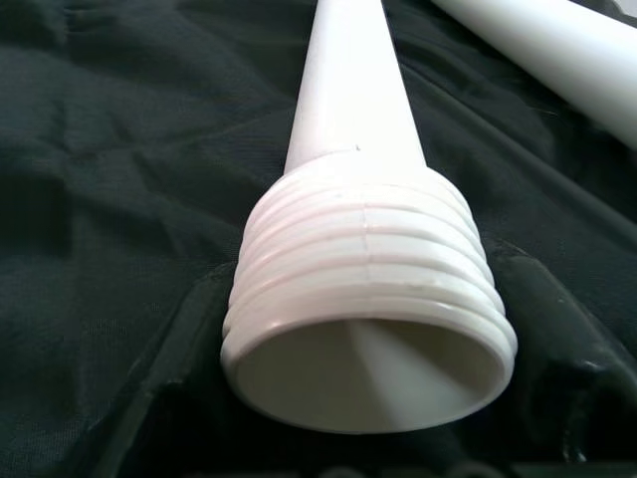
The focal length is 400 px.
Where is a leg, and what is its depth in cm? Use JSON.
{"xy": [362, 200], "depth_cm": 6.3}
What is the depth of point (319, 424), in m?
0.073
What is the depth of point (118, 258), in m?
0.100
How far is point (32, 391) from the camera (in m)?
0.081
